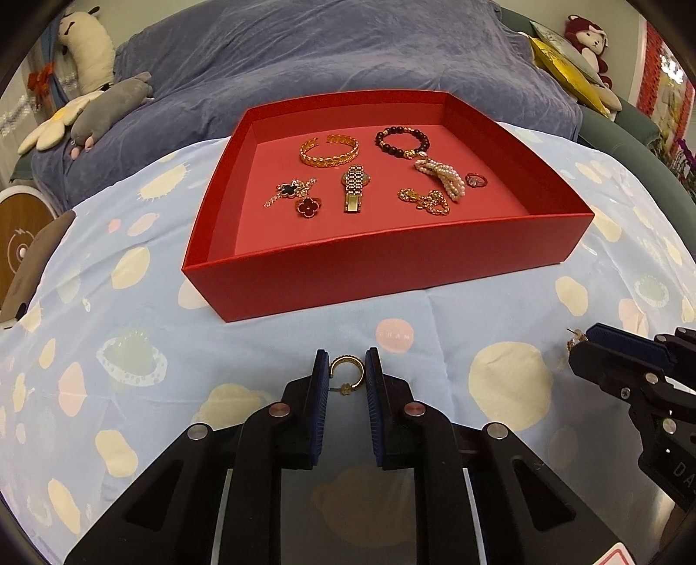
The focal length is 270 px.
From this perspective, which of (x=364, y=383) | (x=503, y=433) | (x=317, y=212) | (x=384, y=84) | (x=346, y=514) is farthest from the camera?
(x=384, y=84)

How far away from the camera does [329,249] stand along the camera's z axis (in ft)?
0.362

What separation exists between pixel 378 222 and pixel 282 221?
0.069m

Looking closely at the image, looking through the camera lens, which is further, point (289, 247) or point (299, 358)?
point (299, 358)

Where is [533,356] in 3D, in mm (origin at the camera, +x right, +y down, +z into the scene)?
(103, 36, 122)

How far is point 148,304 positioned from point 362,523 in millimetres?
184

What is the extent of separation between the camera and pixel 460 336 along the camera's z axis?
0.133 m

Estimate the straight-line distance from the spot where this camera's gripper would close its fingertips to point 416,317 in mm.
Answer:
43

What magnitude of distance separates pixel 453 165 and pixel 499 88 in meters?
0.769

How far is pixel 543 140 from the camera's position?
11.79 inches

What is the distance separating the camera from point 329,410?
11.5 cm

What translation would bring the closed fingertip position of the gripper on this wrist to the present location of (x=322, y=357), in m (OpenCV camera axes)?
(-0.012, -0.006, -0.017)

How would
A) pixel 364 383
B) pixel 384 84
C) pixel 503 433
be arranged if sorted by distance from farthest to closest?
pixel 384 84
pixel 364 383
pixel 503 433

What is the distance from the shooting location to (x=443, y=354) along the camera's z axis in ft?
0.421

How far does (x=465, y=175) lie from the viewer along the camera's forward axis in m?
0.216

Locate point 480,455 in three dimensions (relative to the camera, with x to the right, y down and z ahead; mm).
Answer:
(39, 48, 62)

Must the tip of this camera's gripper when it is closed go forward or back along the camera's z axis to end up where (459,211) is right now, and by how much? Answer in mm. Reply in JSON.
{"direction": "forward", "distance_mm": 57}

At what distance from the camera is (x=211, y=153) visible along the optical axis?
26.9 centimetres

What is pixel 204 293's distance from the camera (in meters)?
0.118

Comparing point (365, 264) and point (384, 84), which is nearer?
point (365, 264)

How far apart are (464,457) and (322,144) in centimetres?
28.8

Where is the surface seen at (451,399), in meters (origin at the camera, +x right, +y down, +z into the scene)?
(0.048, 0.051, 0.115)

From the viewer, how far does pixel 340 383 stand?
0.122 metres

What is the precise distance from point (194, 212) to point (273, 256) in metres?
0.155

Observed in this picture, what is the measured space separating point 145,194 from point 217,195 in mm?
183

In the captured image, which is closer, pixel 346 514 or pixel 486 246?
pixel 346 514

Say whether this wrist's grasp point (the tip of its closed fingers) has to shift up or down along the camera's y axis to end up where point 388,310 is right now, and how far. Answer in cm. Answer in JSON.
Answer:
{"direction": "up", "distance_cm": 2.5}
